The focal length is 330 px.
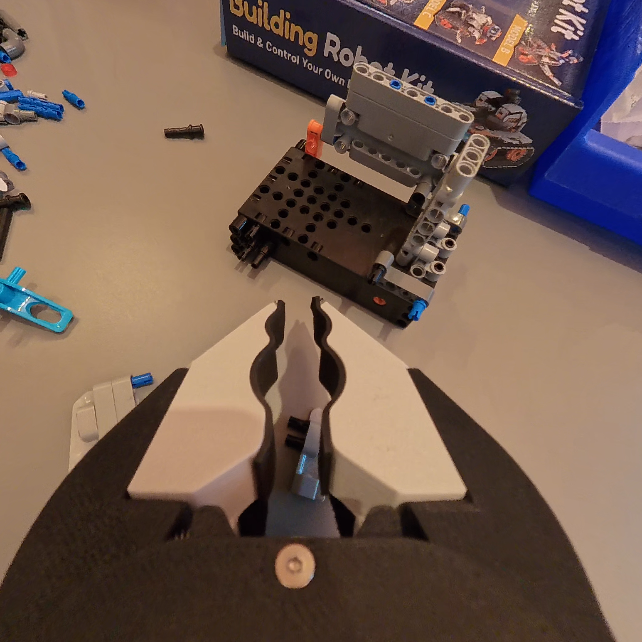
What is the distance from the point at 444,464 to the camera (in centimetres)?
6.9

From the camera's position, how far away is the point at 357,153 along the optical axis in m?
0.179

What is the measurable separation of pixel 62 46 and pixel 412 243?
0.909 ft

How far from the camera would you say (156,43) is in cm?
24.4

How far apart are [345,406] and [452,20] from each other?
0.233 m

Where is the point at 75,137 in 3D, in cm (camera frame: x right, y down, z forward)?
(-15.1, -11.1, 19.9)

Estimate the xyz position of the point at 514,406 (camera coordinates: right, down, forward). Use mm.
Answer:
(99, 45, 178)

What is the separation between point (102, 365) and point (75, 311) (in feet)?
0.106

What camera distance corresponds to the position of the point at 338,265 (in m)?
0.167

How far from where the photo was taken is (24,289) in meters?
0.143

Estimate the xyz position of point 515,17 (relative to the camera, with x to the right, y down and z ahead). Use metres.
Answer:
(0.112, -0.176, 0.212)

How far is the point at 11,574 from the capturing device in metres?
0.047

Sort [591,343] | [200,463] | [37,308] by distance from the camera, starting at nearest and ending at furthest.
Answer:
1. [200,463]
2. [37,308]
3. [591,343]

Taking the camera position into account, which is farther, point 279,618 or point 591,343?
point 591,343

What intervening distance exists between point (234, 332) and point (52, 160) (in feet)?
0.598

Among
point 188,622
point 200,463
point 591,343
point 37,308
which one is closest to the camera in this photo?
point 188,622

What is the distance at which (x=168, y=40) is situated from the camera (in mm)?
247

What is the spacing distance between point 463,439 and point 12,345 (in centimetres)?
19.0

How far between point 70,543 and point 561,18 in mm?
332

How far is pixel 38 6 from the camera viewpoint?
0.240m

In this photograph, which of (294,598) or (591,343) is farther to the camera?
(591,343)

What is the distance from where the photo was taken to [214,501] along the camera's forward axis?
62 mm

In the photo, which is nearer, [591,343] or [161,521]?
[161,521]
